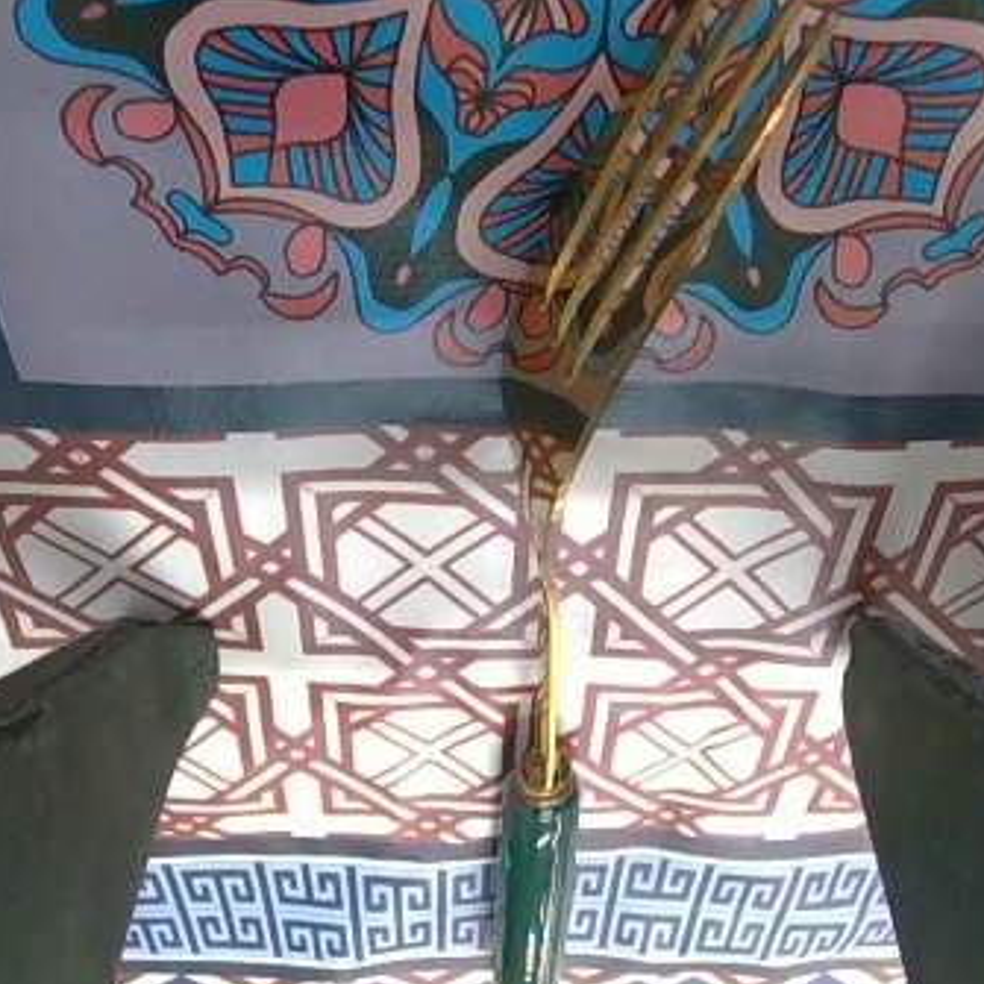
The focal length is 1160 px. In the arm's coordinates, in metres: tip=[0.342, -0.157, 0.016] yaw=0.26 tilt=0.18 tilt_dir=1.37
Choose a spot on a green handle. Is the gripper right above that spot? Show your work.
Green handle: at (538, 818)
Going straight down, the gripper lands at: (504, 632)
Offset right in the picture ≈ 0.005 m
Offset up in the picture ≈ -0.035 m
Picture right, in the arm's axes = (cos(yaw), sin(yaw)) = (cos(0.26), sin(0.26)) = (0.966, 0.257)
Picture up, in the arm's axes = (-sin(yaw), cos(yaw)) = (-0.257, 0.966)
Move = offset right * picture right + offset up * picture up = 0.005 * (0.966, 0.257) + (-0.035) * (-0.257, 0.966) = (0.014, -0.033) m
New position = tip + move = (0.342, -0.157) + (0.014, -0.033) = (0.356, -0.190) m
Distance to move = sqrt(0.014^2 + (-0.033)^2) = 0.036 m
Lined up (within 0.02 m)? 0.036 >= 0.02, so no
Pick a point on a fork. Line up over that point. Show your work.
Fork: at (630, 245)
Going straight down, the gripper lands at: (504, 632)
Offset right in the picture ≈ 0.012 m
Offset up in the picture ≈ 0.058 m
Picture right, in the arm's axes = (cos(yaw), sin(yaw)) = (cos(0.26), sin(0.26)) = (0.966, 0.257)
Picture up, in the arm's axes = (-sin(yaw), cos(yaw)) = (-0.257, 0.966)
Move = offset right * picture right + offset up * picture up = 0.012 * (0.966, 0.257) + 0.058 * (-0.257, 0.966) = (-0.003, 0.059) m
New position = tip + move = (0.342, -0.157) + (-0.003, 0.059) = (0.339, -0.098) m
Distance to move = sqrt((-0.003)^2 + 0.059^2) = 0.059 m
Lined up before moving (within 0.02 m)? 0.059 >= 0.02, so no
